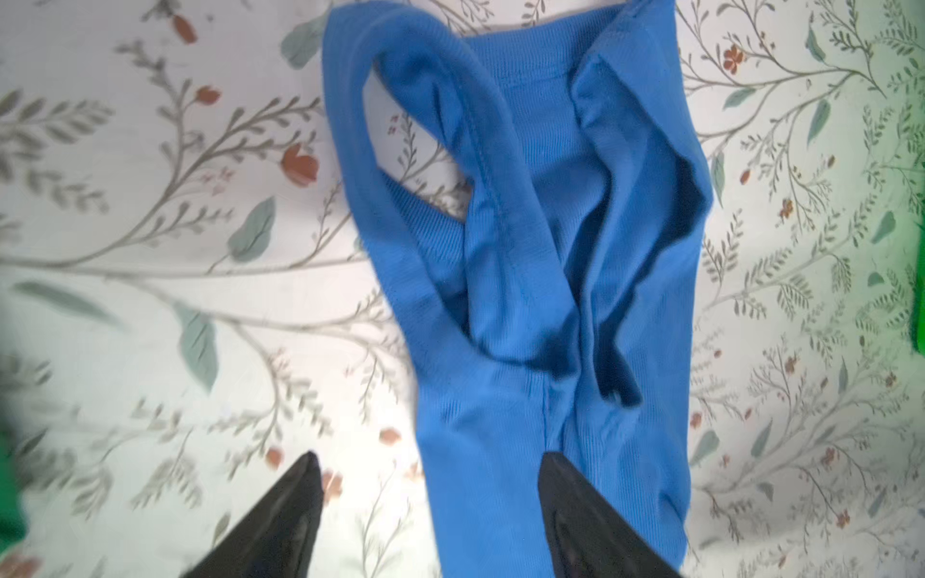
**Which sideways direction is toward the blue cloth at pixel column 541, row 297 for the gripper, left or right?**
Right.

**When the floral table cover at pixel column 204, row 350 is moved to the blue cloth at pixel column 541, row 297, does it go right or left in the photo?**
Right.

